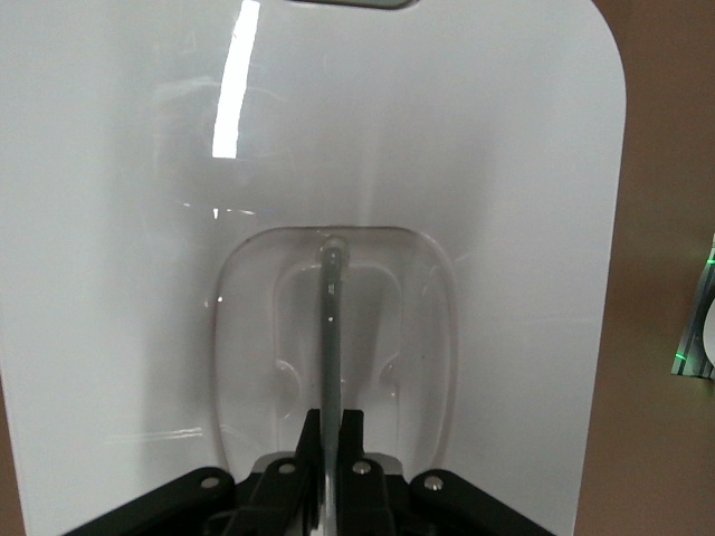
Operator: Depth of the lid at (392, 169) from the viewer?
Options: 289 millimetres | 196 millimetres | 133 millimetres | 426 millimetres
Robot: 196 millimetres
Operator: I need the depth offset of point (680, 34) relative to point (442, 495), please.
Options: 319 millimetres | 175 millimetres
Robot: 319 millimetres
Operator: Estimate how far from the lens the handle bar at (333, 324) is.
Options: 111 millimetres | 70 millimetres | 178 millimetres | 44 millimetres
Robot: 178 millimetres
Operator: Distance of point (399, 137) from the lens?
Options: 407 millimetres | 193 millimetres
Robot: 193 millimetres
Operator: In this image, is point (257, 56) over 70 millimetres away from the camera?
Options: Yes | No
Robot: Yes
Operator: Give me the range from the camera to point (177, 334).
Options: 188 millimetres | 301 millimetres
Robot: 188 millimetres
